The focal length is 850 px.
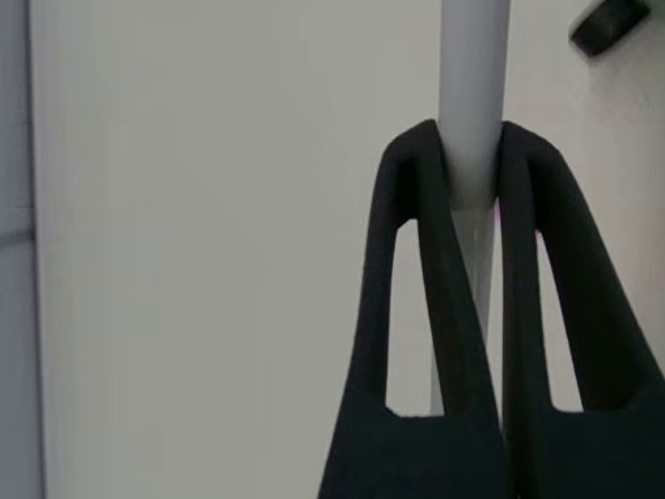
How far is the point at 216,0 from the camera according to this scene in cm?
33.2

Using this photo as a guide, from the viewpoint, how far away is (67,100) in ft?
1.240

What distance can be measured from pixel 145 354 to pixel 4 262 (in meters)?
0.075

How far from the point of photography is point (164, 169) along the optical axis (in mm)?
361

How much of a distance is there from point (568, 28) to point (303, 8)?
10.2 cm

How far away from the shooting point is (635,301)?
10.97 inches

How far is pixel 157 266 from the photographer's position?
37.3 centimetres

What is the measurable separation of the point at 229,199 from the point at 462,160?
0.789ft

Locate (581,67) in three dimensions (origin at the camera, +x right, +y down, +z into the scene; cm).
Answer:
(8.3, -6.0, 27.1)

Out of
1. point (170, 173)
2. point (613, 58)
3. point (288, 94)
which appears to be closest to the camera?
point (613, 58)

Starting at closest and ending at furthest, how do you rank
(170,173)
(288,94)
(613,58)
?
(613,58) → (288,94) → (170,173)

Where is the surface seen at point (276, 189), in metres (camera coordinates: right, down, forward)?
(-0.021, -0.024, 0.337)

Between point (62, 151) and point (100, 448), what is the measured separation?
13.9 centimetres

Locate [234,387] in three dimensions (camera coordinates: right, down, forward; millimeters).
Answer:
(-40, 57, 367)

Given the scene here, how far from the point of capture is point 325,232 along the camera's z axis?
0.330 meters

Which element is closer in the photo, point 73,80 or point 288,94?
point 288,94

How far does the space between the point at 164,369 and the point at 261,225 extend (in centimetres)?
8.6

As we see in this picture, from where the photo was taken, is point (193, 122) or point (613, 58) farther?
point (193, 122)

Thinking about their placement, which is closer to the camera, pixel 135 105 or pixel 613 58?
pixel 613 58

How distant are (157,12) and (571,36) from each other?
0.173 metres

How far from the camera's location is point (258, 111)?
1.093ft

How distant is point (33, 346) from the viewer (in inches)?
16.37

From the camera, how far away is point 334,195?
0.325 metres
